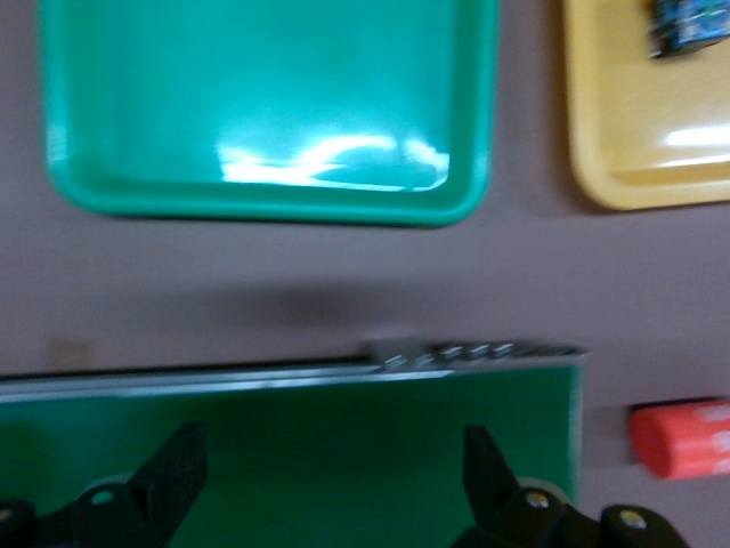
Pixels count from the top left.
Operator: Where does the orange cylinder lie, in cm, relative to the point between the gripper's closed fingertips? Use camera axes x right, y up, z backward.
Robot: (21.9, -5.1, -12.8)
